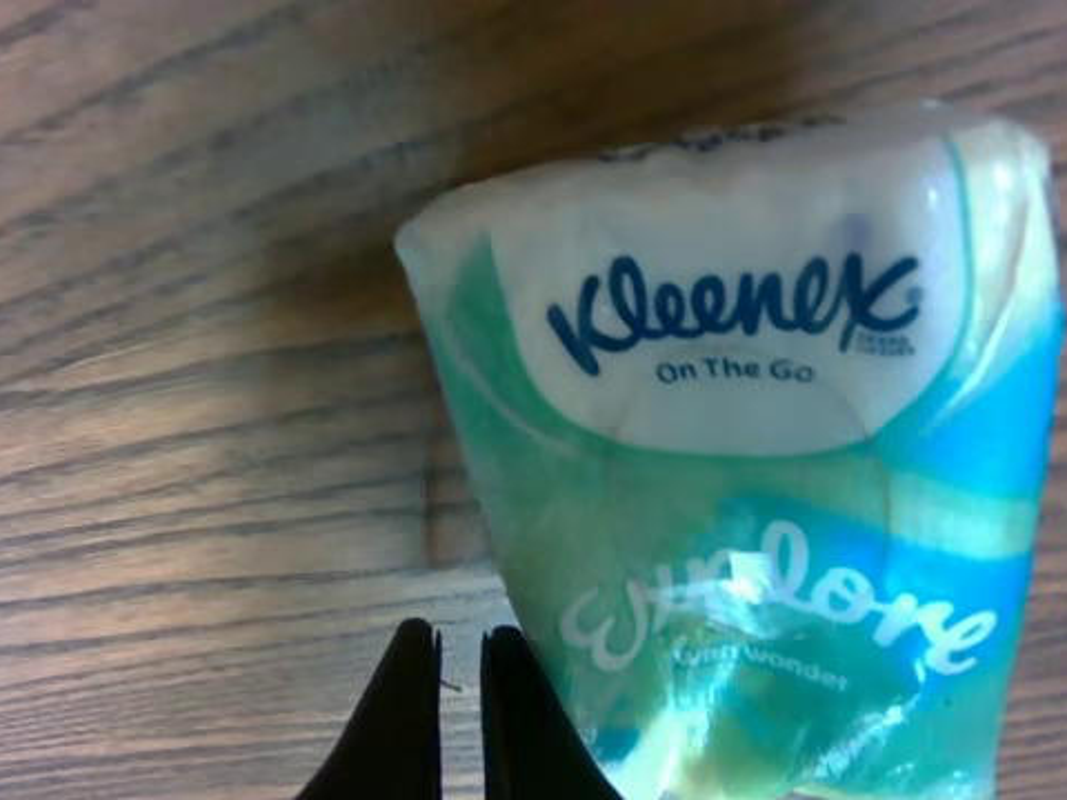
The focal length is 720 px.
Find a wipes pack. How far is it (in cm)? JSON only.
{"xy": [741, 307], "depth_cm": 6.2}
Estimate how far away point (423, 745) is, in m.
0.063
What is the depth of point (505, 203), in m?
0.064
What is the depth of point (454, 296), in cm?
6.8
